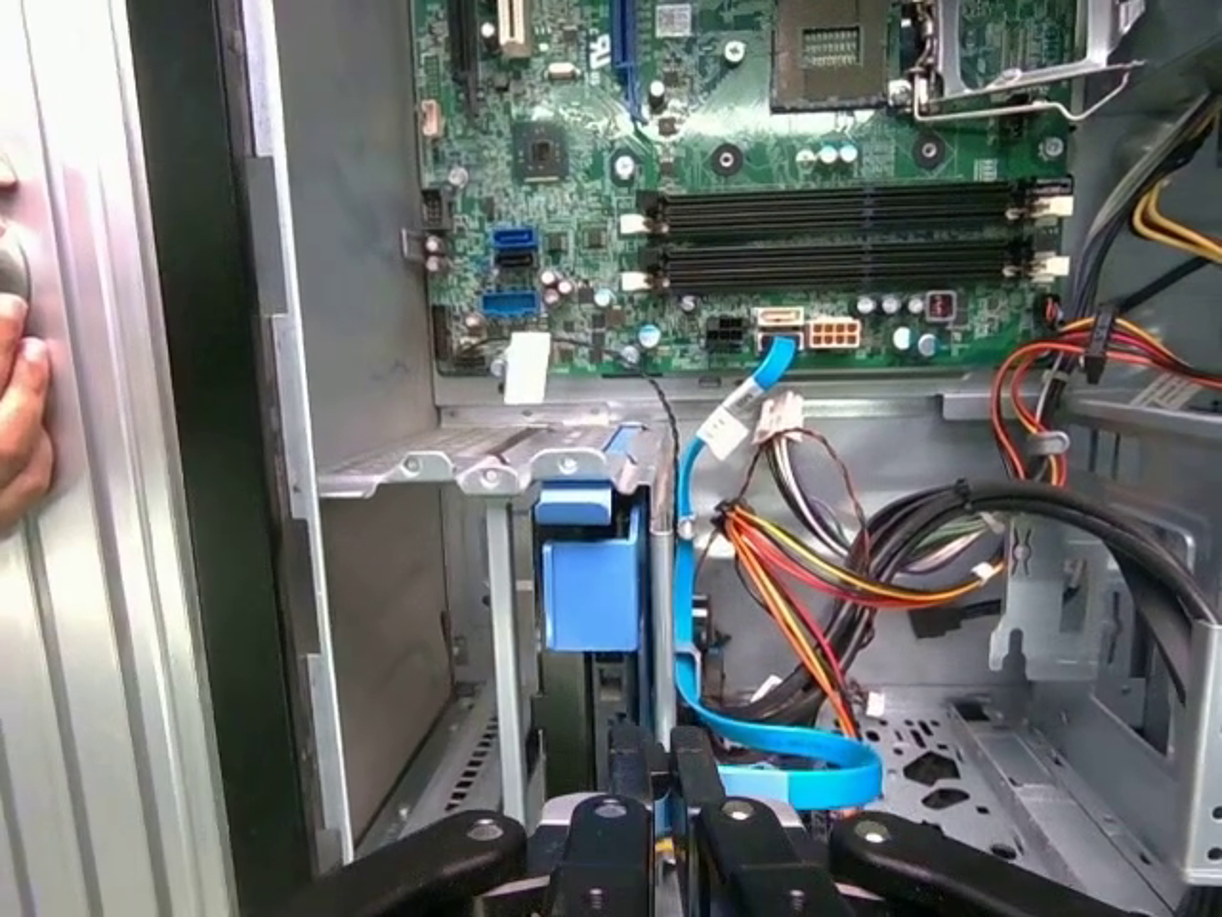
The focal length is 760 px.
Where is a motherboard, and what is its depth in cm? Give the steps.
Position in the image: (669, 186)
Edges: (424, 187), (1070, 187)
Size in pixels = 1070 − 424 = 646 px
True size ≈ 23.8 cm
Depth = focal length × true size ÷ size in pixels = 760 × 23.8 ÷ 646 = 28.0 cm
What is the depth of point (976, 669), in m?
0.328
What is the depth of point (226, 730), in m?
0.171
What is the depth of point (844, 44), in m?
0.276
